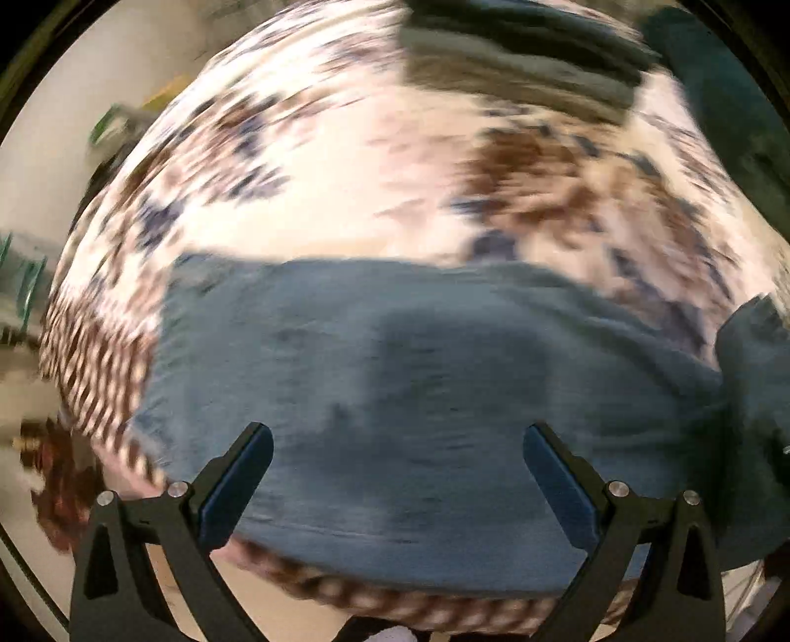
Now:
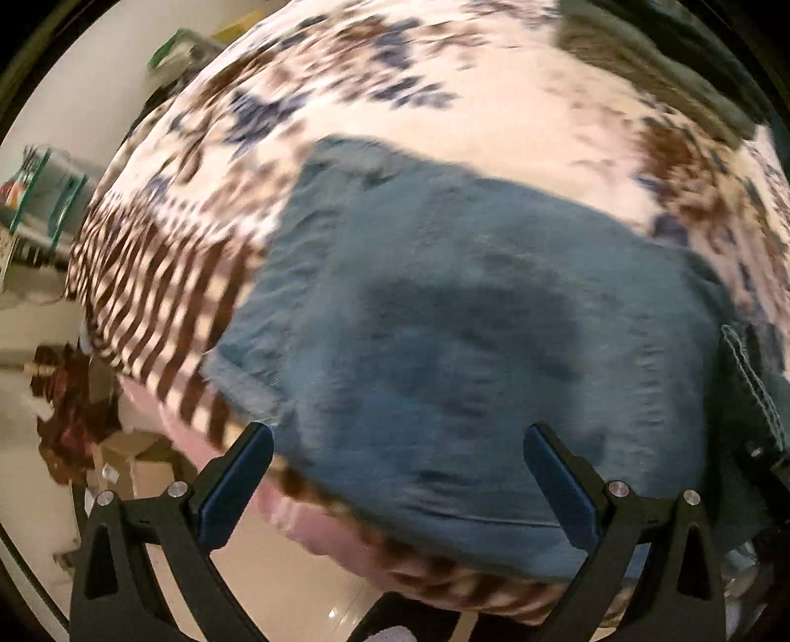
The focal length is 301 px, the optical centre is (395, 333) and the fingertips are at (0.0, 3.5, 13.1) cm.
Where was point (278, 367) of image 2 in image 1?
[166, 427]
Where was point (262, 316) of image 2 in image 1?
[154, 394]
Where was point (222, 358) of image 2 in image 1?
[139, 424]
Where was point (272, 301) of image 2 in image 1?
[160, 383]
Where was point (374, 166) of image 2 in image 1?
[201, 280]
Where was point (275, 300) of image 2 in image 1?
[162, 382]
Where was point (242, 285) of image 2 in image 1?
[151, 370]
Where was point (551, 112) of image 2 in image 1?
[370, 166]
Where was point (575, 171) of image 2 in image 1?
[378, 223]
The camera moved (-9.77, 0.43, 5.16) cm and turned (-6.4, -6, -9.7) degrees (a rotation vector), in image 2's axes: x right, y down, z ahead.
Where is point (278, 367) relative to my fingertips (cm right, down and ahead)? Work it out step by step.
Same point in image 1: (166, 427)
Lens distortion: too large to triangulate
Depth ≈ 13.1 cm
Right of the camera ≈ -5.4 cm
Down from the camera ≈ 1.6 cm
Offset = (right, down, depth) − fingertips = (-5.4, 1.6, 13.1) − (0.0, 3.5, 13.1) = (-5.4, -1.9, 0.0) cm
Between the fingers? no
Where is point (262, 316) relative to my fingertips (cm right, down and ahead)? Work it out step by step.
Same point in image 1: (154, 394)
Lens distortion: too large to triangulate
Depth ≈ 14.0 cm
Right of the camera ≈ -6.7 cm
Down from the camera ≈ -0.8 cm
Offset = (right, down, depth) − fingertips = (-6.7, -0.8, 14.0) − (0.0, 3.5, 13.1) = (-6.7, -4.3, 0.9) cm
Between the fingers? no
